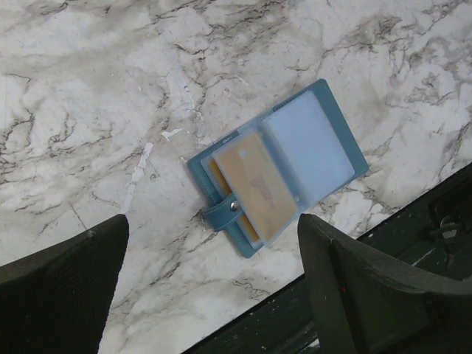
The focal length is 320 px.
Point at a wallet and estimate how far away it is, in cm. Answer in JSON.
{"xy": [315, 136], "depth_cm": 30.4}
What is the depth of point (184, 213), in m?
0.28
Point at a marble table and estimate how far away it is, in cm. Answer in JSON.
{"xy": [23, 110], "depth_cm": 23.3}
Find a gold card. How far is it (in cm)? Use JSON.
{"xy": [256, 184], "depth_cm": 28.2}
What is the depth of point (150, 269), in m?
0.26
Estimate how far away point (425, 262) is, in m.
0.38
